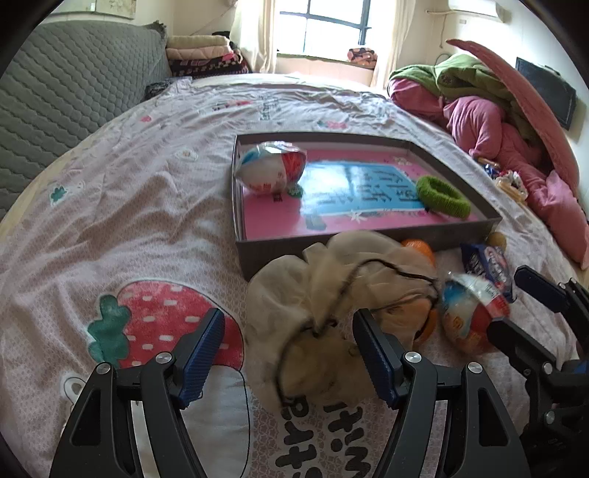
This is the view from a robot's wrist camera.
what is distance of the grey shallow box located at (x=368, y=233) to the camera 119 mm
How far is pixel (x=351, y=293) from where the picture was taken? 101 mm
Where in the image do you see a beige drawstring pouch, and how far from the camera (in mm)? (x=331, y=320), 99 mm
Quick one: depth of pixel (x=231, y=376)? 109 mm
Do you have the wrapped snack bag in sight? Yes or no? yes
